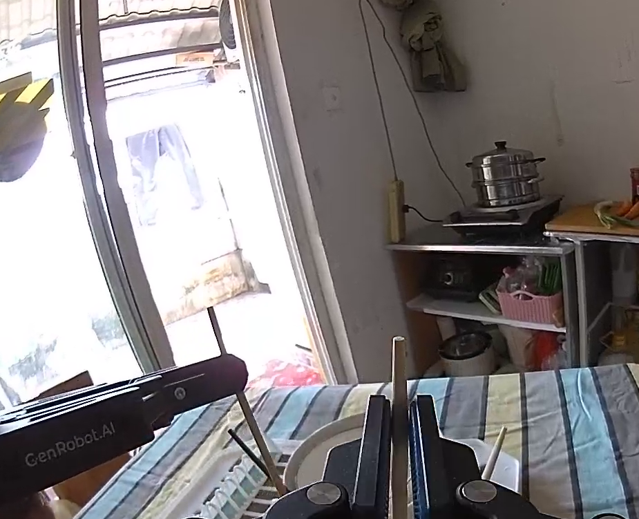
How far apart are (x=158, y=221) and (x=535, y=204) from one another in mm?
2494

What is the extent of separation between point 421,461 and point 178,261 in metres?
3.148

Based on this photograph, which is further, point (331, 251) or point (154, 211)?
point (154, 211)

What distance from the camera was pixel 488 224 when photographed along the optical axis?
1.275 m

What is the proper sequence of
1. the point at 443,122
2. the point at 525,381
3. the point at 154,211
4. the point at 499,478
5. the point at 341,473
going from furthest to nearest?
the point at 154,211 > the point at 443,122 > the point at 525,381 > the point at 499,478 > the point at 341,473

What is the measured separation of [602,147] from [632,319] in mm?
648

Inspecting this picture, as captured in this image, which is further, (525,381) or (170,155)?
(170,155)

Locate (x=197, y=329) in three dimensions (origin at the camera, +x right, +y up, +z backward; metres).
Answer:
(-0.929, -0.503, -3.101)

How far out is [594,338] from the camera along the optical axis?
3.832 feet

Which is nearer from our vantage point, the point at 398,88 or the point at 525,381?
the point at 525,381

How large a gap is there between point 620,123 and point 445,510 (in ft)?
5.303

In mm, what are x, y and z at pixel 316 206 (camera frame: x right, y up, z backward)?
(-12, 181, -1471)

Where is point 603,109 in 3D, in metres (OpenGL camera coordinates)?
(0.991, 0.580, -1.224)

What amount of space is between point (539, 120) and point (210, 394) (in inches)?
65.84

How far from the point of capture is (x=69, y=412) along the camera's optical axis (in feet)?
0.337

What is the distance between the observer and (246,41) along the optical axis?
139.8cm

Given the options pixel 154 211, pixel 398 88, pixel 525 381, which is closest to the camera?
pixel 525 381

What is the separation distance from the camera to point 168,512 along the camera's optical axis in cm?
43.3

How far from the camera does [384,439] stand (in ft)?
0.315

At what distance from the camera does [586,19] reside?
1.155m

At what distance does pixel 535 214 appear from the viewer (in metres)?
1.214

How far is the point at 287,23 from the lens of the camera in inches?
53.26

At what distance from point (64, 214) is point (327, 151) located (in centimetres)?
90.9
